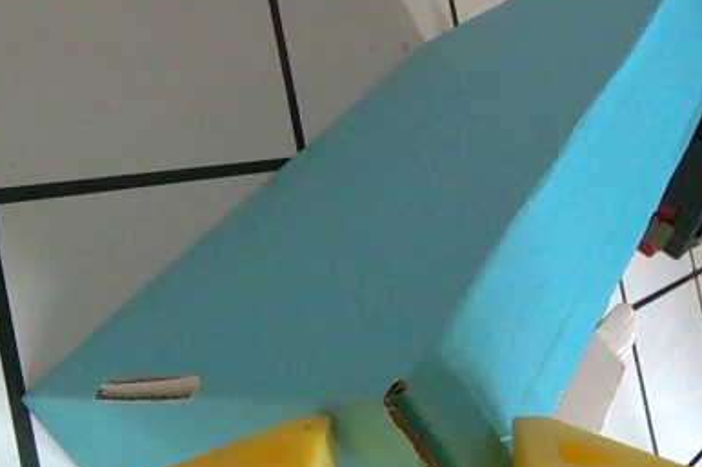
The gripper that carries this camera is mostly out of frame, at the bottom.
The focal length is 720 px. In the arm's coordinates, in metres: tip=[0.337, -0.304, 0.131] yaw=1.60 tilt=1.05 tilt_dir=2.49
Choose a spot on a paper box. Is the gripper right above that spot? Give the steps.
Paper box: pixel (450, 188)
Going straight down, the gripper lands at: (420, 452)
Offset right in the image: about 0.021 m
Offset up in the image: about 0.043 m
Image right, in the arm's axes = (cos(yaw), sin(yaw)) = (cos(1.60), sin(1.60)) = (-0.029, 1.000)
Image up, in the arm's axes = (-sin(yaw), cos(yaw)) = (-1.000, -0.029)
Move = offset right * image right + offset up * image up = 0.021 * (-0.029, 1.000) + 0.043 * (-1.000, -0.029) = (-0.044, 0.020) m
Target = tip + move = (0.337, -0.304) + (-0.044, 0.020) = (0.293, -0.284) m
Length of the move = sqrt((-0.044)^2 + 0.020^2) = 0.048 m
Lined up (within 0.02 m)? 0.048 >= 0.02, so no
